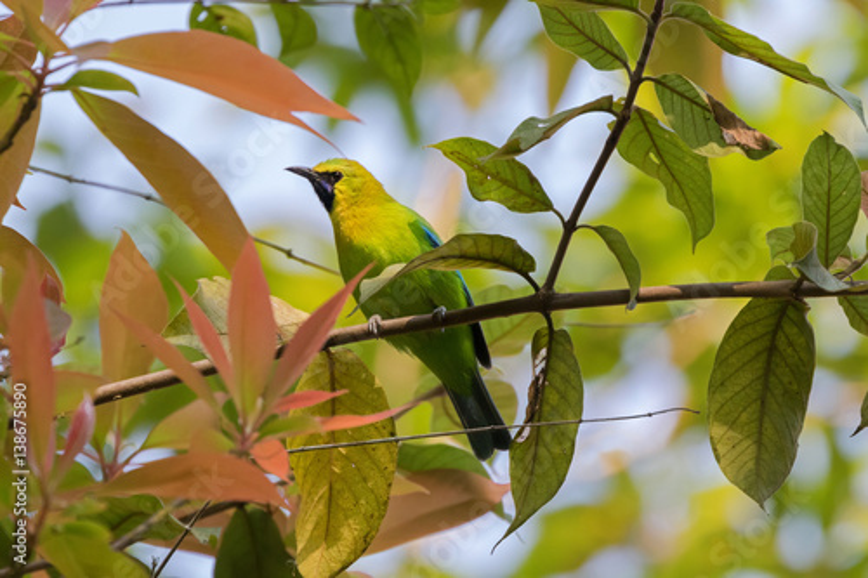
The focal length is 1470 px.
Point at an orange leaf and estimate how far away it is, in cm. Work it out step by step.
Location: (217, 72)
Endpoints: (78, 47), (353, 117)
Size in pixels = √((353 - 78)² + (117 - 47)²) = 284 px
Actual size ≈ 11.6 cm
Depth = focal length · actual size / size in pixels = 1470 · 11.6 / 284 = 60.0 cm
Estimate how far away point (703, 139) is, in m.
0.70
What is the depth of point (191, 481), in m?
0.57
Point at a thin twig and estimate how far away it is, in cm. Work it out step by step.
Location: (488, 429)
Endpoints: (287, 450), (697, 412)
Size in pixels = √((697 - 287)² + (450 - 412)²) = 412 px
Actual size ≈ 19.2 cm
Depth = focal length · actual size / size in pixels = 1470 · 19.2 / 412 = 68.5 cm
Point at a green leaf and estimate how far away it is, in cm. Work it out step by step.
Location: (549, 440)
Endpoints: (502, 540), (565, 330)
Size in pixels = √((565 - 502)² + (540 - 330)²) = 219 px
Actual size ≈ 10.7 cm
Depth = focal length · actual size / size in pixels = 1470 · 10.7 / 219 = 71.8 cm
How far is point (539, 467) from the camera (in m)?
0.71
